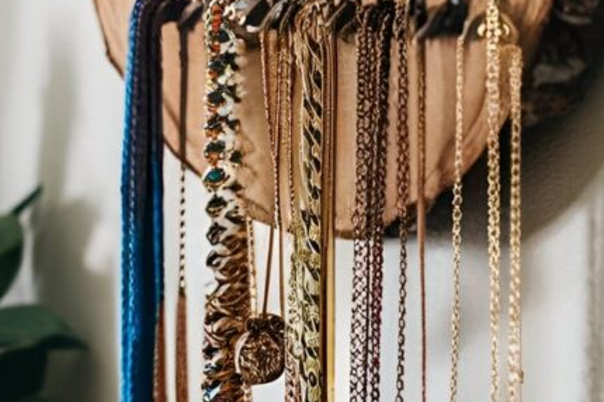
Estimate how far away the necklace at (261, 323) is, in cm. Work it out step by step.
Edges: (261, 32), (259, 386)
Actual size ≈ 22.0 cm
Size in pixels = √((261 − 259)² + (386 − 32)²) = 354 px
Focal length ≈ 1420 px
Distance from the camera = focal length × actual size ÷ size in pixels = 1420 × 22.0 ÷ 354 = 88.2 cm
